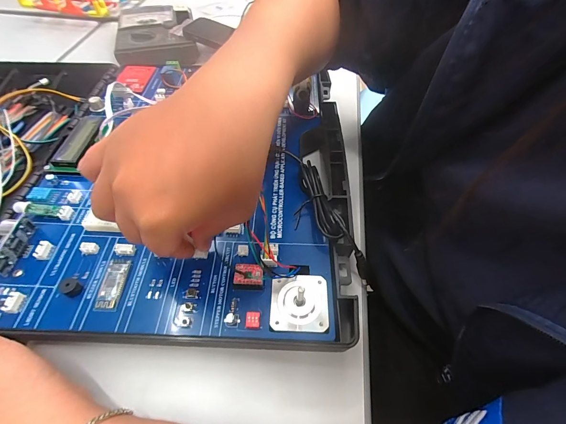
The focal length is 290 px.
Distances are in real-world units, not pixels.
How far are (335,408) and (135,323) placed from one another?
6.03 inches

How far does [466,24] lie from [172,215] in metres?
0.197

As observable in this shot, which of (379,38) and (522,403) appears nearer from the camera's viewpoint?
(522,403)

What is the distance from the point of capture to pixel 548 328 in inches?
5.54

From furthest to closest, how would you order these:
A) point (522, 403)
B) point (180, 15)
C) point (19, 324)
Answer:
point (180, 15)
point (19, 324)
point (522, 403)

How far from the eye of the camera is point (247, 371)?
220 millimetres

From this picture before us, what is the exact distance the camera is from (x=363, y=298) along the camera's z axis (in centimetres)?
25.3

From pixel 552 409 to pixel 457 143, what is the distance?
16.4 cm

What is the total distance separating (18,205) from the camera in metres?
0.239

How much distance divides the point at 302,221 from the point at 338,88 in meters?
0.223

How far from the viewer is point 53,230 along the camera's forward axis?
242 millimetres

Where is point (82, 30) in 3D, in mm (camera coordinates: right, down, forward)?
(-384, -349, 558)

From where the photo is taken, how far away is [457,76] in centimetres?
18.3

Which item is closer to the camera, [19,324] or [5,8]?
[19,324]

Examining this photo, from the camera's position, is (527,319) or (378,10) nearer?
(527,319)

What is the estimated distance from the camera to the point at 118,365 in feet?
0.716

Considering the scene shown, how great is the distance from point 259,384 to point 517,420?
153 mm

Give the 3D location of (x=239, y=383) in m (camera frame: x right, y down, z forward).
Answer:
(-0.032, 0.127, 0.216)

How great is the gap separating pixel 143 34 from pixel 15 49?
31.2cm

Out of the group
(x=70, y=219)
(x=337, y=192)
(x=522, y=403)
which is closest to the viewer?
(x=522, y=403)

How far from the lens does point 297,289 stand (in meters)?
0.218

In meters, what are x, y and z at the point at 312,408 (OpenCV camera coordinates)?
(0.021, 0.139, 0.207)

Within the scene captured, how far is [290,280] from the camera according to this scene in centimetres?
22.2
